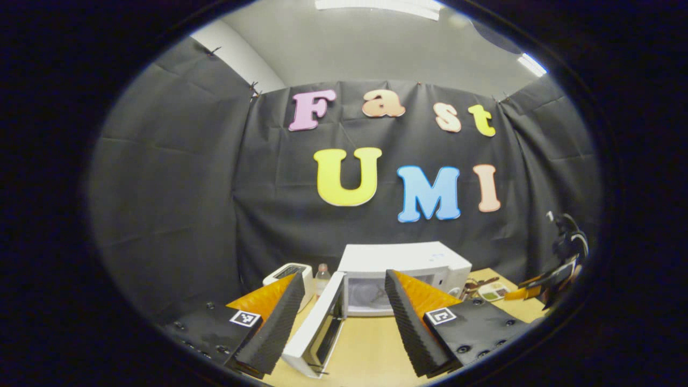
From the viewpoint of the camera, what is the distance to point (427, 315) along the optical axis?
0.215 feet

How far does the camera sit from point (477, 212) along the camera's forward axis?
0.748 meters

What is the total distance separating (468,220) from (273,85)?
285.2 centimetres

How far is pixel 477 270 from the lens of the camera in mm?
684

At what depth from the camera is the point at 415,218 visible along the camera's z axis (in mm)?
796

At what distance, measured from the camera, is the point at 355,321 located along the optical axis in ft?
1.544

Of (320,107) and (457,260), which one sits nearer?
(457,260)

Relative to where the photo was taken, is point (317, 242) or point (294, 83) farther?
point (294, 83)

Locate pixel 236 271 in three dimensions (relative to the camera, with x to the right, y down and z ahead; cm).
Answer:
(-64.7, 51.0, 79.8)

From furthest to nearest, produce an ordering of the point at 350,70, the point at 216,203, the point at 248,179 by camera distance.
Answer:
1. the point at 350,70
2. the point at 248,179
3. the point at 216,203

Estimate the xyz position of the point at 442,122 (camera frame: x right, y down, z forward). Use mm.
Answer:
(597, -508, 828)

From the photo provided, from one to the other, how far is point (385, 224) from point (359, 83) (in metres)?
1.044

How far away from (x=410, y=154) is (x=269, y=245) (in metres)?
0.940

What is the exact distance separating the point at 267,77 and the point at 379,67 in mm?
1581

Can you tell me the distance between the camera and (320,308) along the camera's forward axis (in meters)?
0.283

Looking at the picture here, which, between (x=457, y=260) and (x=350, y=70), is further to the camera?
(x=350, y=70)

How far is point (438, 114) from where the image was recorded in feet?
2.739

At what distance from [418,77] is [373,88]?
1.630m

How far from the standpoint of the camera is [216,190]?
0.745 metres

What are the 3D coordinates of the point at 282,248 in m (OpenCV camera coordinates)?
(-0.322, 0.307, 0.831)

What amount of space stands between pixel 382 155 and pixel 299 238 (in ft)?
2.114

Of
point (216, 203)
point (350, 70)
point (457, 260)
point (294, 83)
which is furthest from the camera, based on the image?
point (294, 83)

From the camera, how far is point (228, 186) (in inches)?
32.83
